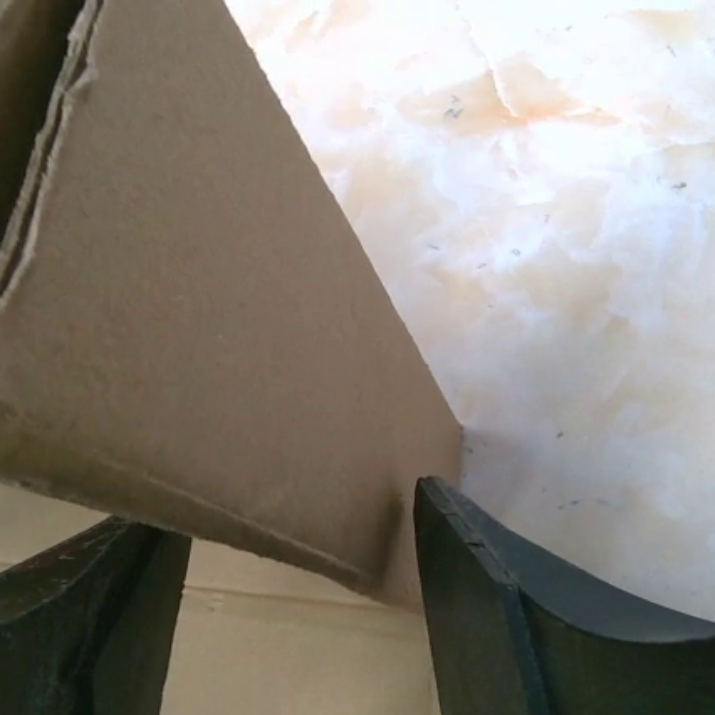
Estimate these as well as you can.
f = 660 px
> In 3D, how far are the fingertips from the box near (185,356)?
Approximately 78 millimetres.
